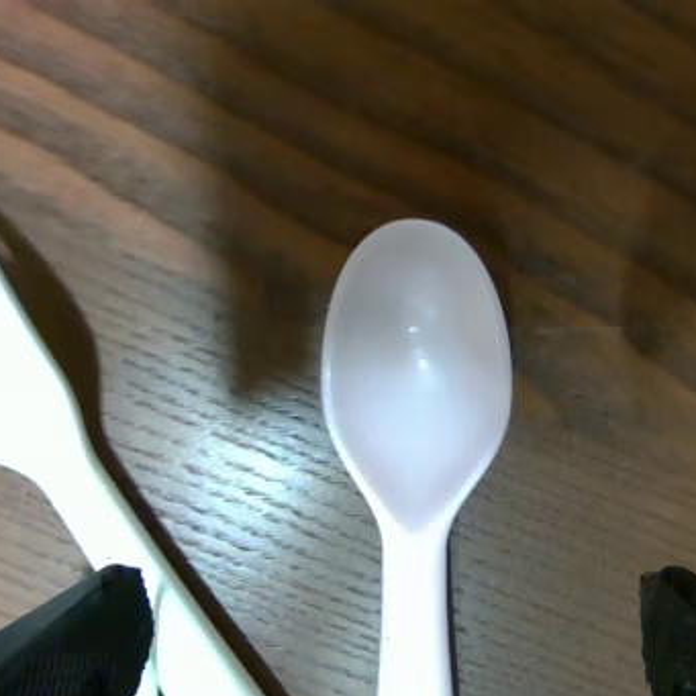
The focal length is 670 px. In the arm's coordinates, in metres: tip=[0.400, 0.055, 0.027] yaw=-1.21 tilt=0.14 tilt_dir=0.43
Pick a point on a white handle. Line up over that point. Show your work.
White handle: at (405, 623)
Where the gripper would land: (381, 494)
Error right in the picture ≈ 0.006 m
Error up in the picture ≈ -0.032 m
Picture right, in the arm's axes = (cos(yaw), sin(yaw)) = (cos(-1.21), sin(-1.21)) = (0.353, -0.936)
Picture up, in the arm's axes = (-sin(yaw), cos(yaw)) = (0.936, 0.353)
Move = error right × picture right + error up × picture up = 0.006 × (0.353, -0.936) + (-0.032) × (0.936, 0.353) = (-0.028, -0.017) m
New position = tip + move = (0.400, 0.055) + (-0.028, -0.017) = (0.372, 0.038) m
Length of the move = √((-0.028)² + (-0.017)²) = 0.033 m
Lined up before the move (within 0.02 m)? 0.033 ≥ 0.02, so no
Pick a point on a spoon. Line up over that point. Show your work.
Spoon: at (413, 350)
Where the gripper would land: (381, 494)
Error right in the picture ≈ 0.006 m
Error up in the picture ≈ 0.029 m
Picture right, in the arm's axes = (cos(yaw), sin(yaw)) = (cos(-1.21), sin(-1.21)) = (0.353, -0.936)
Picture up, in the arm's axes = (-sin(yaw), cos(yaw)) = (0.936, 0.353)
Move = error right × picture right + error up × picture up = 0.006 × (0.353, -0.936) + 0.029 × (0.936, 0.353) = (0.029, 0.005) m
New position = tip + move = (0.400, 0.055) + (0.029, 0.005) = (0.429, 0.060) m
Length of the move = √(0.029² + 0.005²) = 0.029 m
Lined up before the move (within 0.02 m)? 0.029 ≥ 0.02, so no
